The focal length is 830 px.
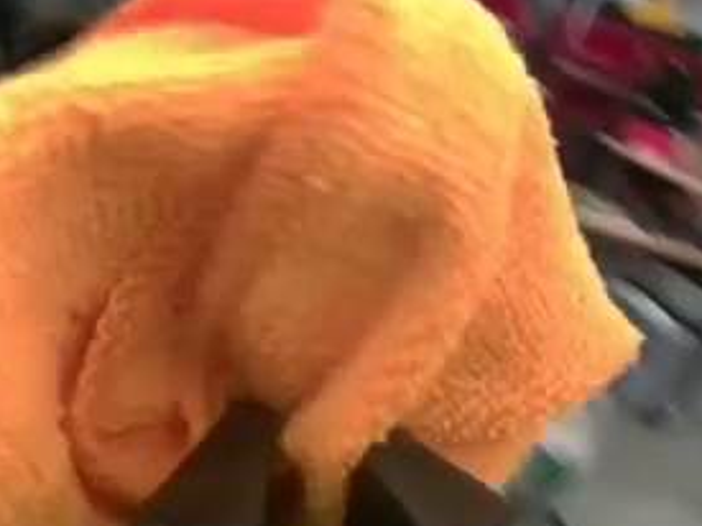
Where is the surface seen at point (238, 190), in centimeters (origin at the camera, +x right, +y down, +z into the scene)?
(-1.3, -0.9, 9.7)

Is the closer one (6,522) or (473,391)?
(6,522)

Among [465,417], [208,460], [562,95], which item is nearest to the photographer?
[208,460]

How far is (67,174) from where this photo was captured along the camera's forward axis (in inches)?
3.68

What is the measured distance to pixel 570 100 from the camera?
4.25 meters

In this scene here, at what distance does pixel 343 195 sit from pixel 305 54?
1.8cm

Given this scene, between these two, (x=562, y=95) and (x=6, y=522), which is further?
(x=562, y=95)

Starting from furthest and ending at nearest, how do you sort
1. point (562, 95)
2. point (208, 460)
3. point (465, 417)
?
1. point (562, 95)
2. point (465, 417)
3. point (208, 460)

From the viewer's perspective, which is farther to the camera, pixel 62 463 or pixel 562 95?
pixel 562 95

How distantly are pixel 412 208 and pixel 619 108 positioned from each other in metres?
4.47

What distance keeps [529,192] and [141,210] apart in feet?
0.16

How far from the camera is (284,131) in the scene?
0.312 ft

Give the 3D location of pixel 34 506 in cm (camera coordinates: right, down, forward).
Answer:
(-3.6, 2.8, 8.9)

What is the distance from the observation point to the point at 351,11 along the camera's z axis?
3.85 inches

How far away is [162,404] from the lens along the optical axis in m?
0.10

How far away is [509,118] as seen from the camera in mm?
102

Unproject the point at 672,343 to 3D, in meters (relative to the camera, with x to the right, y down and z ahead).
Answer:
(1.397, 0.360, 3.876)

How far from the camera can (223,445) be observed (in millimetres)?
87

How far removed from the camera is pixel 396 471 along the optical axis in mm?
84

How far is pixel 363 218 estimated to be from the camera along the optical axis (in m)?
0.10

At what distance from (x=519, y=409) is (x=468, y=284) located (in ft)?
0.07

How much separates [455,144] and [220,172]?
0.088 ft
